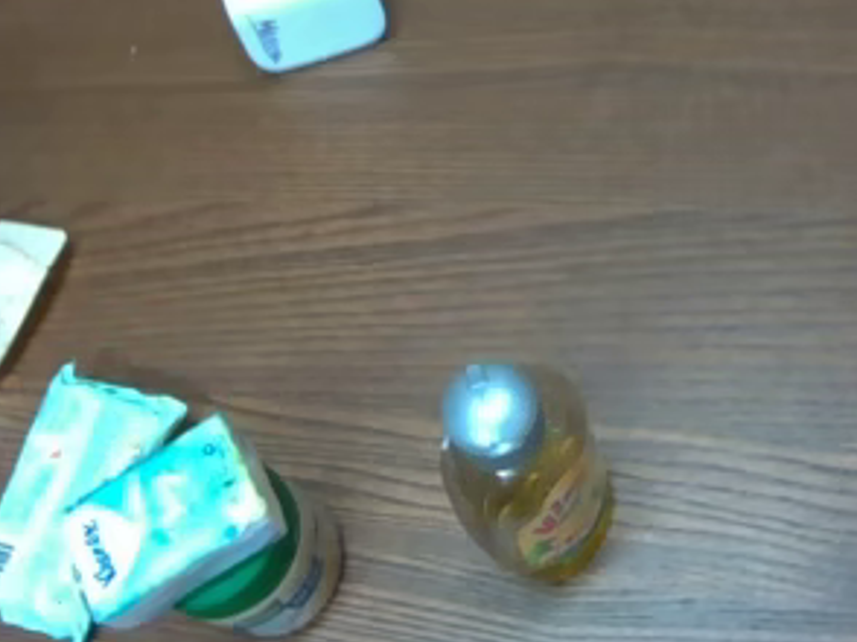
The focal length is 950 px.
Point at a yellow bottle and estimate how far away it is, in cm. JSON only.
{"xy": [520, 465], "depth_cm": 30.5}
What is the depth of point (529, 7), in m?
0.586
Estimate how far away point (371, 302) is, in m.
0.509
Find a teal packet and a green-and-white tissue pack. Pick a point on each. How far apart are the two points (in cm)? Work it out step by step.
Teal packet: pixel (100, 424), depth ≈ 47.6 cm
Green-and-white tissue pack: pixel (179, 520), depth ≈ 35.4 cm
Gap across the image ≈ 7.7 cm
Depth gap = 47.6 − 35.4 = 12.2 cm
Straight-line distance = √(gap across the image² + depth gap²) = √(7.7² + 12.2²) = 14.4 cm
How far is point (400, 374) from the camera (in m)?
0.485
